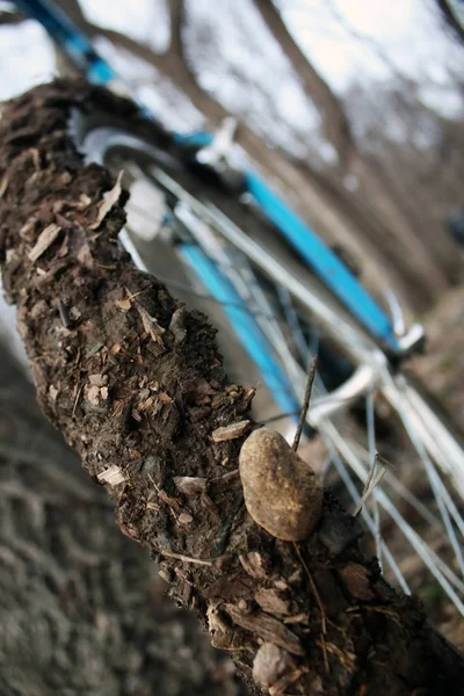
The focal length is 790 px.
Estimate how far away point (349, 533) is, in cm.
22.8
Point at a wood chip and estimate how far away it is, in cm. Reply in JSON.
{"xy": [267, 629], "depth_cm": 21.8}
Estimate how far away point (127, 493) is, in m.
0.250
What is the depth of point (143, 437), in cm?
25.4
